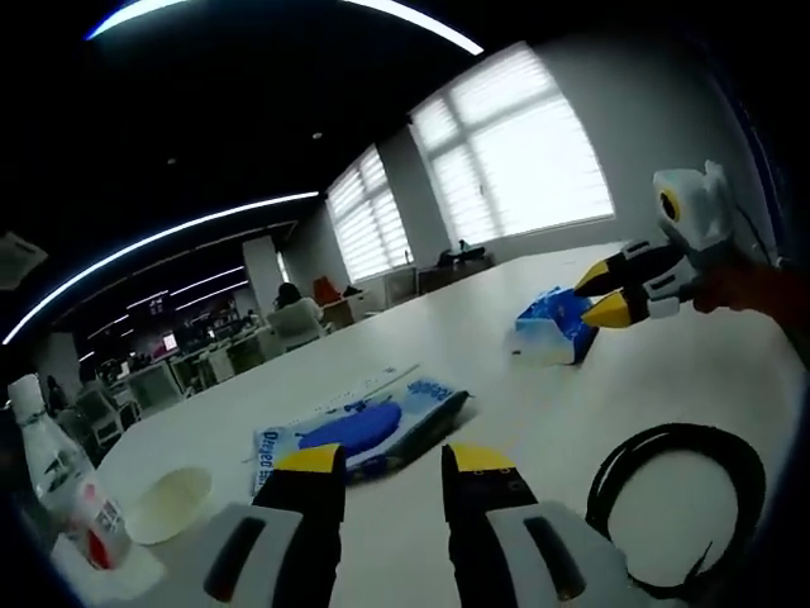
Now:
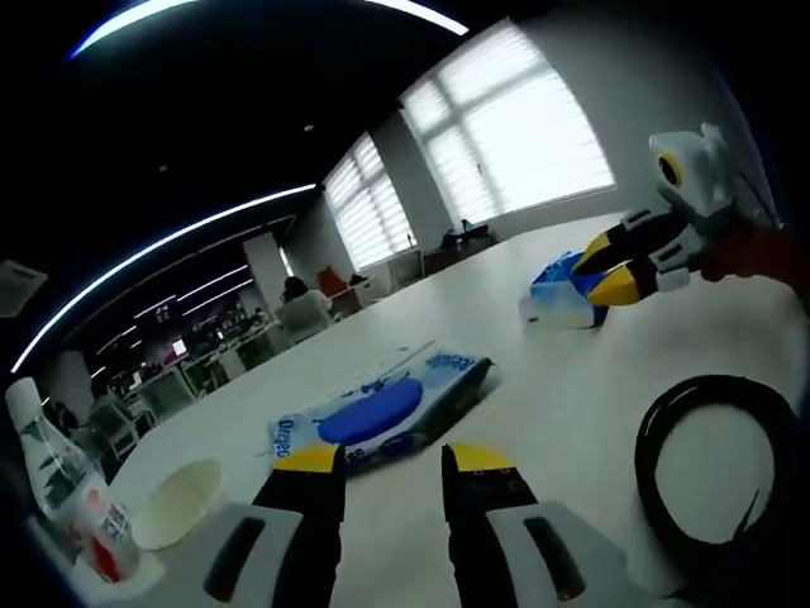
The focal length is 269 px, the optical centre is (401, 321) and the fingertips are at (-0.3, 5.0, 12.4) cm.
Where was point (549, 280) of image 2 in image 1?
[534, 316]
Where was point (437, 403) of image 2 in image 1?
[413, 430]
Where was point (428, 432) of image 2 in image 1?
[403, 456]
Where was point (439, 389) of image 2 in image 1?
[417, 416]
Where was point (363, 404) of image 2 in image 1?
[346, 423]
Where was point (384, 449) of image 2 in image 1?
[363, 467]
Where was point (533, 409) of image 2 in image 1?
[504, 442]
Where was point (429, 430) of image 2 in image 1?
[404, 454]
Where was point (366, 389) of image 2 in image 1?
[349, 408]
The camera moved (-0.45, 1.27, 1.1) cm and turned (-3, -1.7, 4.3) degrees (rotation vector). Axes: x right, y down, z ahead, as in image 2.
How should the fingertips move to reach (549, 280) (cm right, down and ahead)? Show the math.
Same point in image 1: (534, 316)
Lens distortion: too large to triangulate
Depth ≈ 26.7 cm
Right of the camera ≈ 16.8 cm
Down from the camera ≈ -4.6 cm
From the fingertips = (right, down, depth) − fingertips = (16.8, -4.6, 26.7) − (-0.3, 5.0, 12.4) = (17.1, -9.6, 14.3) cm
Would closing now pinch that exact spot? no
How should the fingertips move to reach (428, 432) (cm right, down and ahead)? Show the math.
Same point in image 1: (403, 456)
Lens distortion: small
Corrected for the turn = (403, 456) rotated by (3, 1.7, -4.3) degrees = (420, 438)
Parallax in x = 420 − 428 = -8 px, too small to triangulate
Depth ≈ 19.0 cm
Right of the camera ≈ 2.0 cm
Down from the camera ≈ 8.4 cm
From the fingertips = (right, down, depth) − fingertips = (2.0, 8.4, 19.0) − (-0.3, 5.0, 12.4) = (2.3, 3.4, 6.6) cm
Would closing now pinch that exact spot? no
